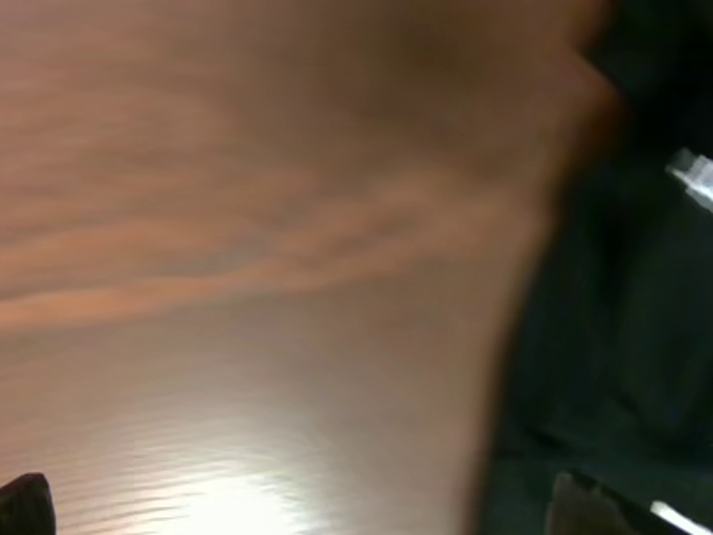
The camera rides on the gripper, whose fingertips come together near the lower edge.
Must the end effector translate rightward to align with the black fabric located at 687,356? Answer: Yes
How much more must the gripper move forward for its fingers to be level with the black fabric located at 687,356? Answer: 110 millimeters
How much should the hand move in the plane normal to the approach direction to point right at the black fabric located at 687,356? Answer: 143 millimeters to the right, 29 millimeters down
